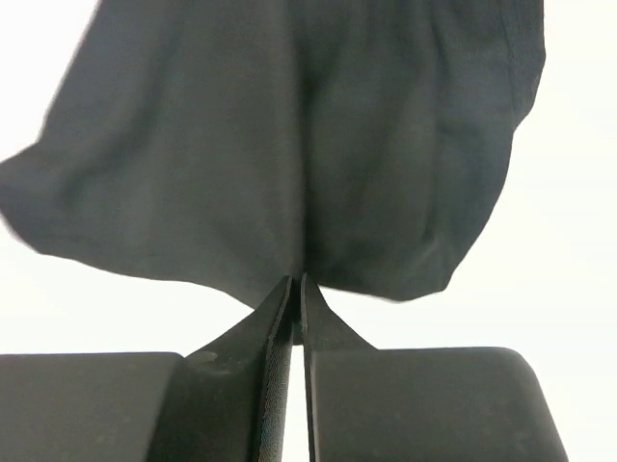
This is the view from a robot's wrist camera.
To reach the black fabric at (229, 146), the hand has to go left.
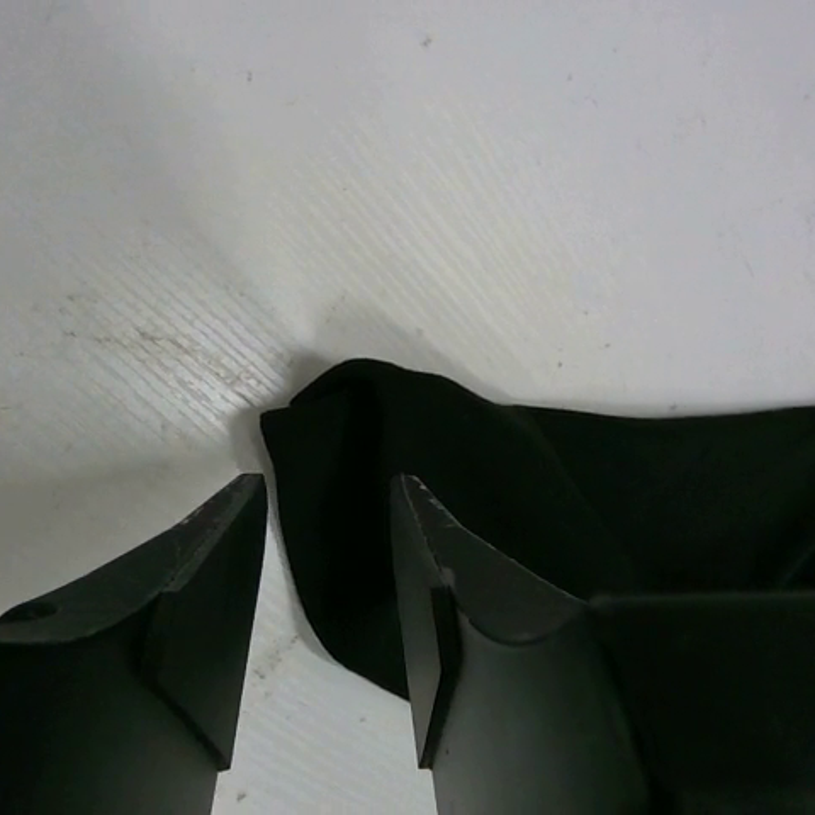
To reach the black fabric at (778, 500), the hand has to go right.
